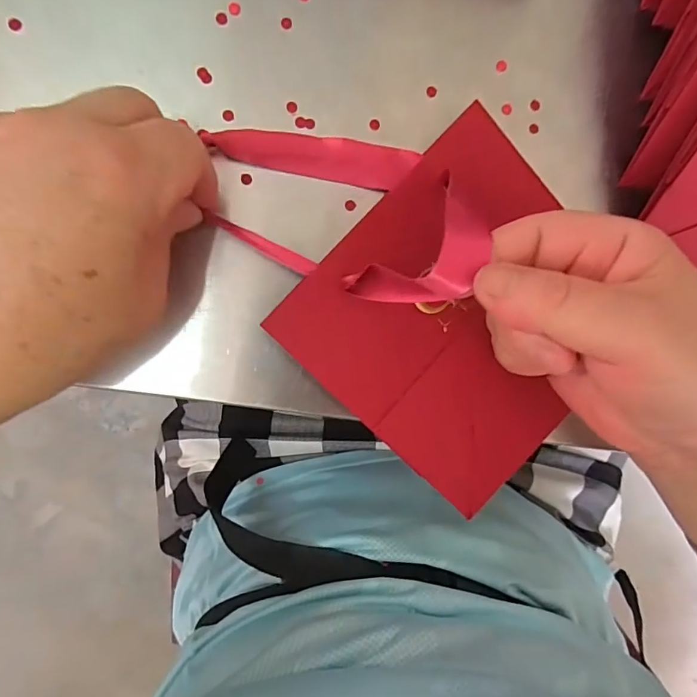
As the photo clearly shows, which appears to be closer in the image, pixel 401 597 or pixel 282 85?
pixel 282 85

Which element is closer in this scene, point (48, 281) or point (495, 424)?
point (48, 281)

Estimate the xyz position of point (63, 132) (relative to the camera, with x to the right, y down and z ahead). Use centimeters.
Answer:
(-7.9, -6.0, 13.1)

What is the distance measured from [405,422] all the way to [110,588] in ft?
3.330

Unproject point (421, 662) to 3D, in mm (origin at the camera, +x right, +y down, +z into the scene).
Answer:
(33, 141, 213)

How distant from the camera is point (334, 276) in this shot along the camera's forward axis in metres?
0.204

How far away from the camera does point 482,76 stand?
0.738 feet

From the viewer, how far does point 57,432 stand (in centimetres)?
93.0

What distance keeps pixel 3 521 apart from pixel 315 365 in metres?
1.048

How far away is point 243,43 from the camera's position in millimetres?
210

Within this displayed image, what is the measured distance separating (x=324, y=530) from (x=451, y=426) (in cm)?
11.5

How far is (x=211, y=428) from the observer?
1.272 feet

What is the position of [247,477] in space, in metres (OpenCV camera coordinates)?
(-0.079, 0.101, 0.370)

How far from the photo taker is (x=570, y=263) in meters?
0.171

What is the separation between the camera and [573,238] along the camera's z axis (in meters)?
0.169

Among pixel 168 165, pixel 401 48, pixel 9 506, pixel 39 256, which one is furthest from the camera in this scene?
pixel 9 506

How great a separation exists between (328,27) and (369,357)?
0.495ft

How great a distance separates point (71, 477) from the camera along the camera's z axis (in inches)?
37.65

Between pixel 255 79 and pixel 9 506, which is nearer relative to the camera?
pixel 255 79

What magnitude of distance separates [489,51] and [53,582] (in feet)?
3.839

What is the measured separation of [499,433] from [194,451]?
26.3 centimetres

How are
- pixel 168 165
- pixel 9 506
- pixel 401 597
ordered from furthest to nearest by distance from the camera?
pixel 9 506 → pixel 401 597 → pixel 168 165

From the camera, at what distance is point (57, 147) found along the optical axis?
12.9 cm
